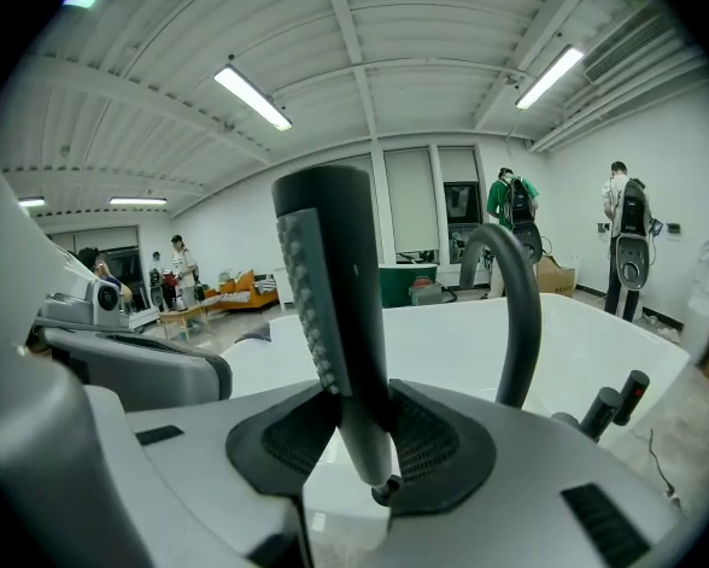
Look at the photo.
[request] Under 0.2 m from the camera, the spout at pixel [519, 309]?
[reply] yep
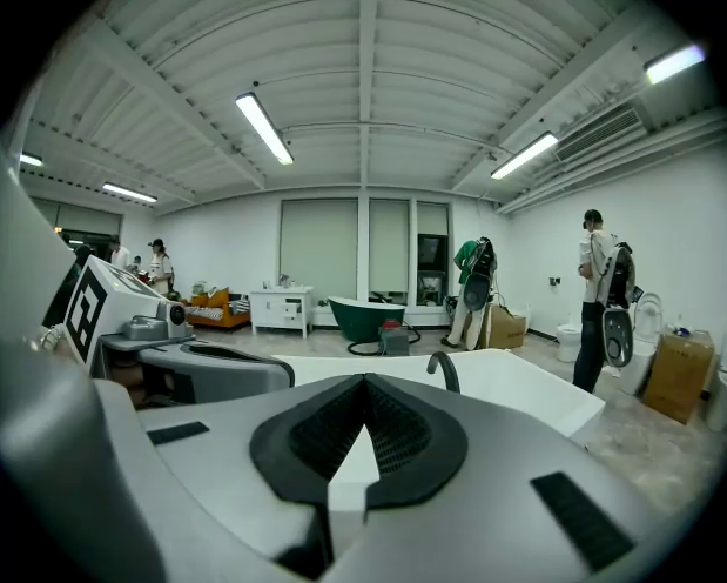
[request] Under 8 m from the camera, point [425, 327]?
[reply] yep
